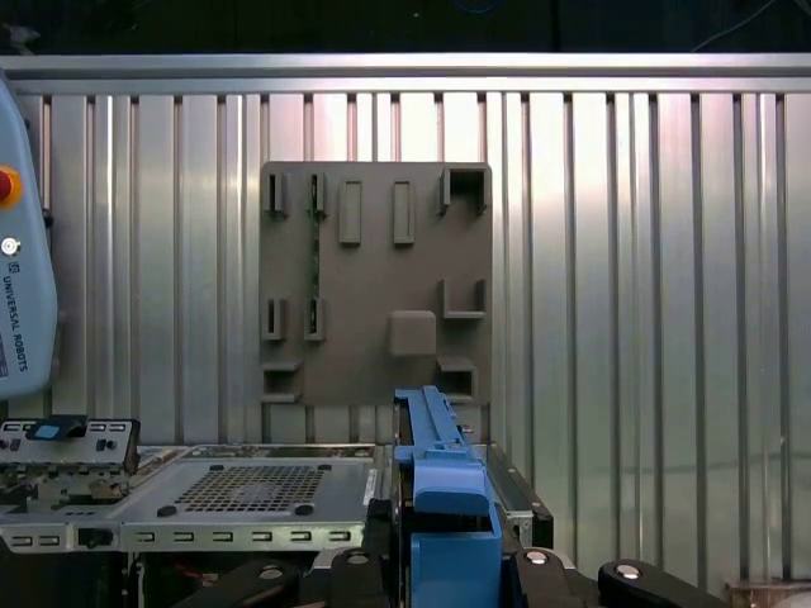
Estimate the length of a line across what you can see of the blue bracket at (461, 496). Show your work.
Real size: about 1.8 cm
Edge pixels: (414, 502), (492, 493)
Size in pixels = sqrt((492 - 414)^2 + (502 - 493)^2) = 79 px
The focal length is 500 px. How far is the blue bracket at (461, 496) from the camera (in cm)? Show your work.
Depth = focal length * real size / size in pixels = 500 * 1.8 / 79 = 11.4 cm
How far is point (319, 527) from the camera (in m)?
0.28
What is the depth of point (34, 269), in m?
0.41
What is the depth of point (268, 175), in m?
0.43
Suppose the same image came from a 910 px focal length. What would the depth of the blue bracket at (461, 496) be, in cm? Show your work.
Depth = focal length * real size / size in pixels = 910 * 1.8 / 79 = 20.7 cm
